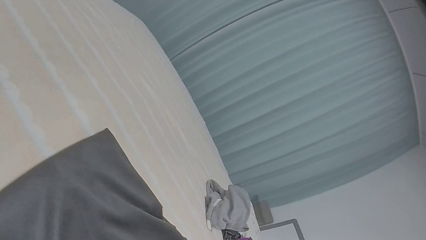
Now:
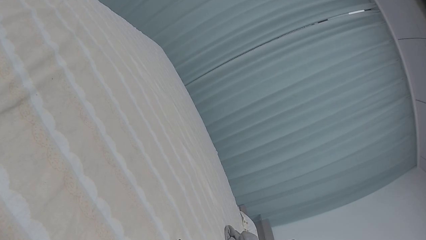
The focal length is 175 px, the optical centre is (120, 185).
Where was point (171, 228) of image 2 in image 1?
[96, 113]
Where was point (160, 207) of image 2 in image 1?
[80, 87]
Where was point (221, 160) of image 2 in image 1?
[213, 136]
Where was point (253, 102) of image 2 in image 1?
[243, 73]
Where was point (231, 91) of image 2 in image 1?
[220, 62]
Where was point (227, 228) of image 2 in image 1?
[210, 182]
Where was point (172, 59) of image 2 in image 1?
[159, 34]
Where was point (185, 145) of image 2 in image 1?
[148, 79]
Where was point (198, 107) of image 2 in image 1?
[187, 81]
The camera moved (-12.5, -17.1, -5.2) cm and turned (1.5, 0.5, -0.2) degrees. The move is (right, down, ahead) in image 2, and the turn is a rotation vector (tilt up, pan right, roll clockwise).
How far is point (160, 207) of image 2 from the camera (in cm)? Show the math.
In image 1: (80, 87)
Lens distortion: too large to triangulate
Depth by eye ~ 28.3 cm
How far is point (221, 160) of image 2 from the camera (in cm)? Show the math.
In image 1: (213, 136)
Lens distortion: too large to triangulate
Depth by eye ~ 149.6 cm
